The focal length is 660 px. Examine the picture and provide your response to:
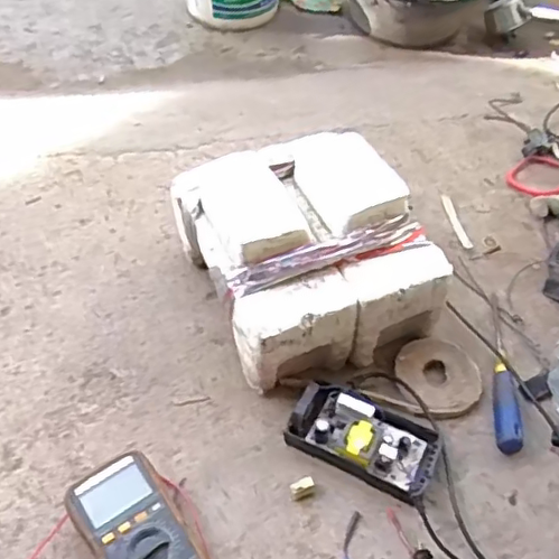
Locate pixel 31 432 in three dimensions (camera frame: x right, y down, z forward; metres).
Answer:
(-0.290, 0.179, 0.799)

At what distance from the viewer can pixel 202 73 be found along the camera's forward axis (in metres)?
1.40

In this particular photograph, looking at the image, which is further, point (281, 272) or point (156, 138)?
point (156, 138)

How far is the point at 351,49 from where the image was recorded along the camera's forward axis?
1430mm

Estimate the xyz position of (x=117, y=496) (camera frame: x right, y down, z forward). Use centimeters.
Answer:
(-16.8, 22.4, 70.5)

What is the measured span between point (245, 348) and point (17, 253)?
0.41 m

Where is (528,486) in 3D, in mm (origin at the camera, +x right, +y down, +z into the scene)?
(293, 243, 785)

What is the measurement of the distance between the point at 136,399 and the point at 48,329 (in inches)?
6.45

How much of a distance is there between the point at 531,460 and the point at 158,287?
544mm

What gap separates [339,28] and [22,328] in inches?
38.36

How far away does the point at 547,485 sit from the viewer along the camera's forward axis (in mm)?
784

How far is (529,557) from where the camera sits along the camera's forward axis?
0.73 metres

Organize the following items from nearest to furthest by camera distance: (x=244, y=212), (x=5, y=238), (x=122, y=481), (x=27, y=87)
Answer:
(x=122, y=481) < (x=244, y=212) < (x=5, y=238) < (x=27, y=87)

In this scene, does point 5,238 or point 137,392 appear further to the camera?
point 5,238

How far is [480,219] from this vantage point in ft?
3.48

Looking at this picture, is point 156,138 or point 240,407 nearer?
point 240,407

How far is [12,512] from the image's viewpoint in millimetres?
734

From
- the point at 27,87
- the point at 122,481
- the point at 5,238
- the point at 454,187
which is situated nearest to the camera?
the point at 122,481

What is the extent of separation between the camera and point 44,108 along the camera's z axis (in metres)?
1.24

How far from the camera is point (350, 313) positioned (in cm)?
78.7

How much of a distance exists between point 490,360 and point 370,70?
0.74 meters

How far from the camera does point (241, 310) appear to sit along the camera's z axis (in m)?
0.78

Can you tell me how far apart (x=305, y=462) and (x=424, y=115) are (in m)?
0.70
